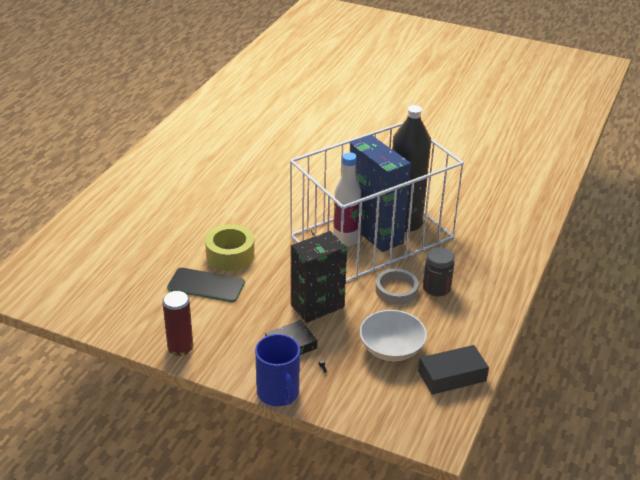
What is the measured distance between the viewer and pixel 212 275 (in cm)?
213.6

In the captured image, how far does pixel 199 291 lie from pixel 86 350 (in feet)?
0.892

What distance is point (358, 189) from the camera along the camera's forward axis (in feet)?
7.099

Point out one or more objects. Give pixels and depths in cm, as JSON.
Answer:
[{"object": "bowl", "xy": [393, 335], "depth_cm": 199.9}]

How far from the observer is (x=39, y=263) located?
7.122 ft

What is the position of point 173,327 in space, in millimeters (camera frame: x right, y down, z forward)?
(-289, 173, 1895)

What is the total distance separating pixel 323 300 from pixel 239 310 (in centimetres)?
18.6

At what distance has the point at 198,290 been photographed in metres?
2.095

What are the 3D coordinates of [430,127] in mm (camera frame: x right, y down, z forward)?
(308, -313, 2670)

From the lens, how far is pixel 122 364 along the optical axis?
1956 mm

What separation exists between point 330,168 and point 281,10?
2385 mm

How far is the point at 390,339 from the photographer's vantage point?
1.991 meters

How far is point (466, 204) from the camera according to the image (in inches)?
93.81

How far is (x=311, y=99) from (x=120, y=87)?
1.528 meters

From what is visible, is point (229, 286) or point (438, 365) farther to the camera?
point (229, 286)

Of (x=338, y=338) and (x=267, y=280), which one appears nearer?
(x=338, y=338)

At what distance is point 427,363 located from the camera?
188.6 cm

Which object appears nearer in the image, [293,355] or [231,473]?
[293,355]
